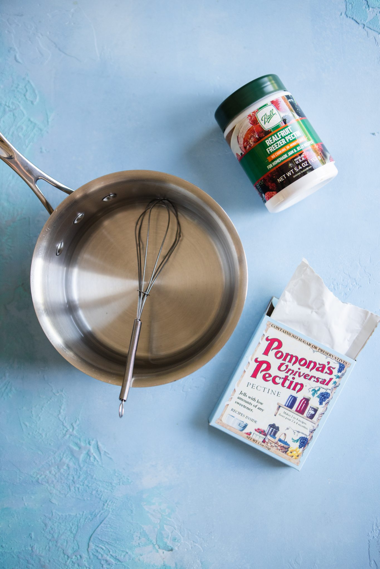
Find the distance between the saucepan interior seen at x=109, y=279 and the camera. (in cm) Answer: 36 centimetres
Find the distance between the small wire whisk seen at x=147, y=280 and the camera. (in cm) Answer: 36 centimetres
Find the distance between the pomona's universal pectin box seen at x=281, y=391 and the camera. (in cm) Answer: 34 centimetres
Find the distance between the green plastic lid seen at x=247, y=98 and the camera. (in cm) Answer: 32 centimetres
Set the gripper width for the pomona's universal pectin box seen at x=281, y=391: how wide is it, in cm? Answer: 8 centimetres
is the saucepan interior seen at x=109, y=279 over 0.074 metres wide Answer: Yes
